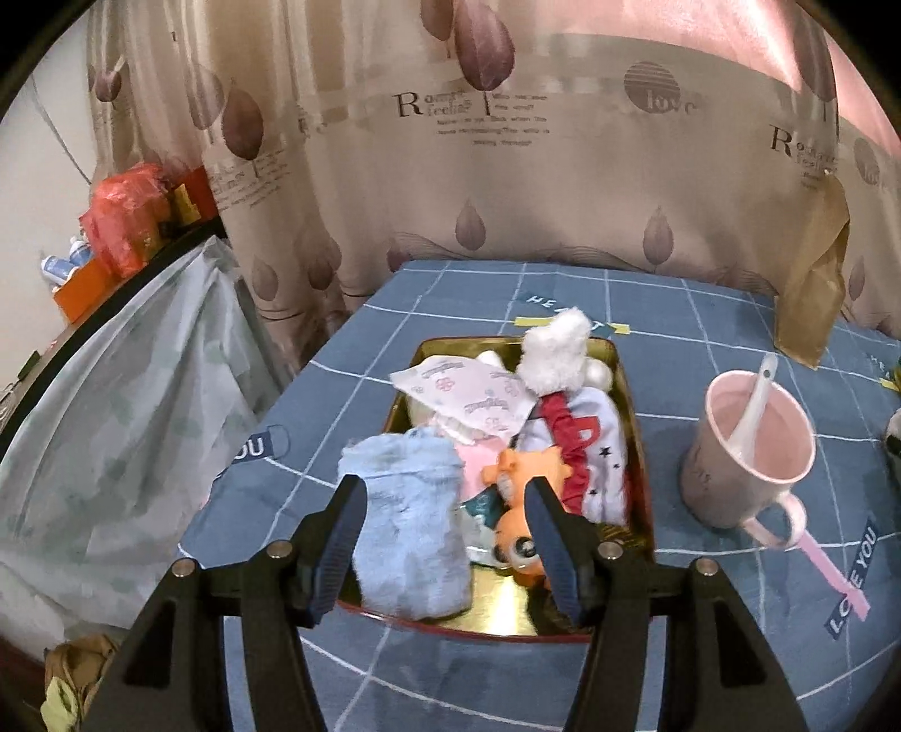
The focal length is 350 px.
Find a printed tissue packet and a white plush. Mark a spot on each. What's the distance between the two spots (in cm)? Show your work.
Printed tissue packet: pixel (467, 394), depth ≈ 25.0 cm
White plush: pixel (554, 349), depth ≈ 23.7 cm
Difference across the image ≈ 7.0 cm
Depth difference = 25.0 - 23.7 = 1.3 cm
Straight-line distance = √(difference across the image² + depth difference²) = √(7.0² + 1.3²) = 7.1 cm
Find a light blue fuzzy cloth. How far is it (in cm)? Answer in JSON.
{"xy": [410, 523], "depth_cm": 17.7}
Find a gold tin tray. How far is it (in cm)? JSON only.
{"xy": [507, 599], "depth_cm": 18.5}
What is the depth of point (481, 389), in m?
0.254
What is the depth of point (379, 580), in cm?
16.6
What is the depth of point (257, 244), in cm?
49.6
